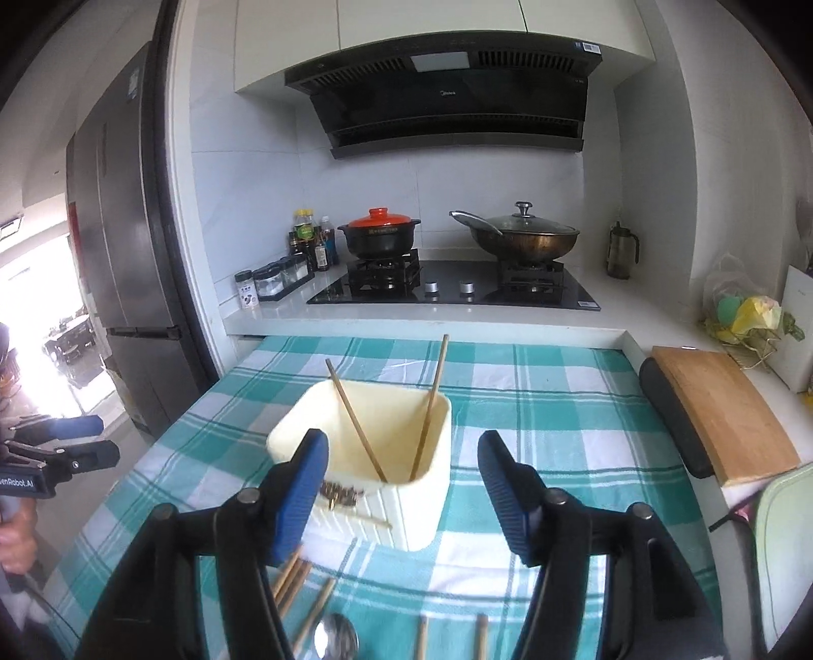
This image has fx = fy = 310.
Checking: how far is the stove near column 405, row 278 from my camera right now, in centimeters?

It's about 87.4 cm away.

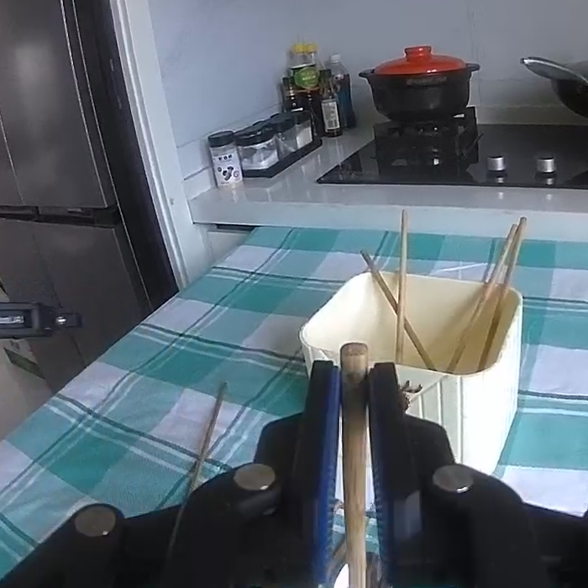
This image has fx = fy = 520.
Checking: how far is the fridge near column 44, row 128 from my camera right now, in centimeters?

It's about 104.8 cm away.

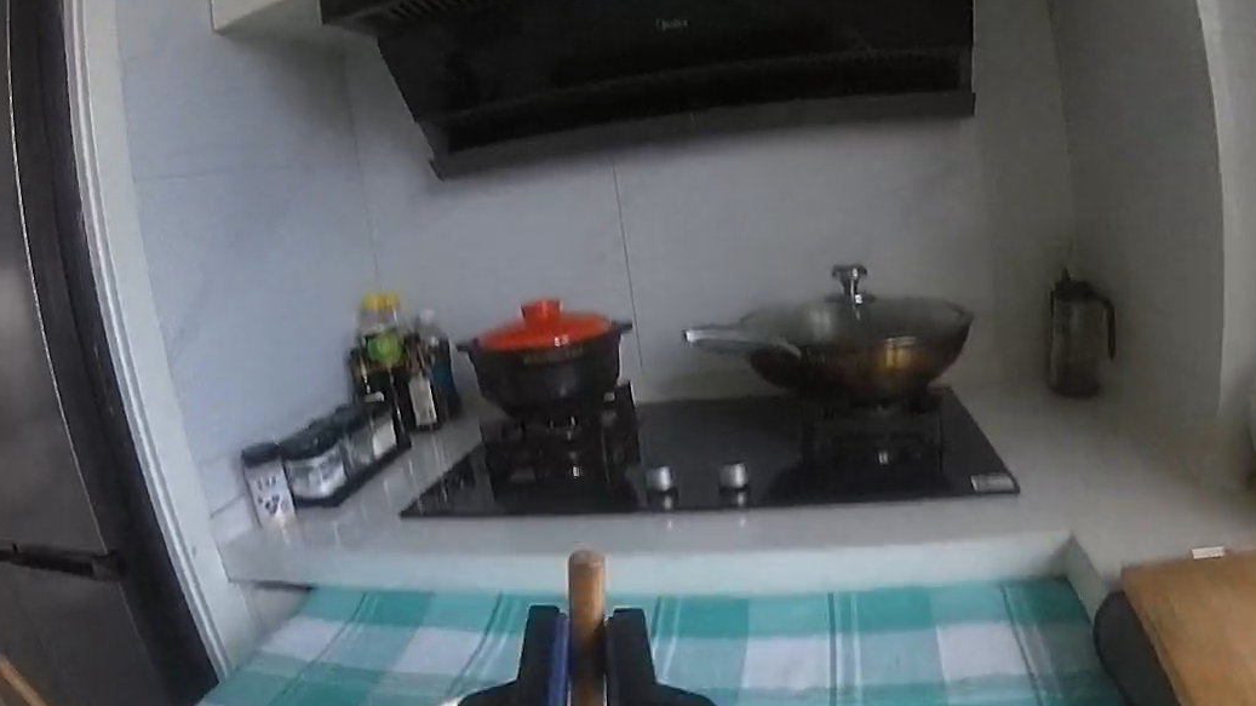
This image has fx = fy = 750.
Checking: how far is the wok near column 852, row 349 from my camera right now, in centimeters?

It's about 80.4 cm away.

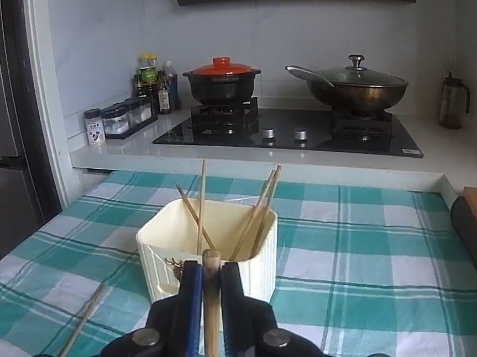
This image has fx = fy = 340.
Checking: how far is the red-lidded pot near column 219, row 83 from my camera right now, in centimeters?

It's about 100.2 cm away.

